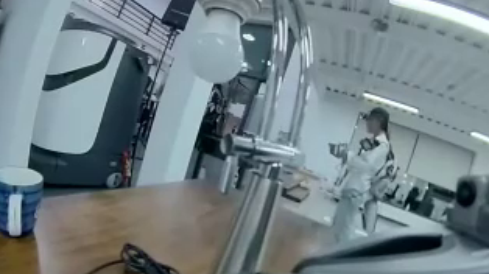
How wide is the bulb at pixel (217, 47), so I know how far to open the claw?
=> ~4.1 cm.
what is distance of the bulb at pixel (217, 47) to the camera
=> ~17.3 cm.
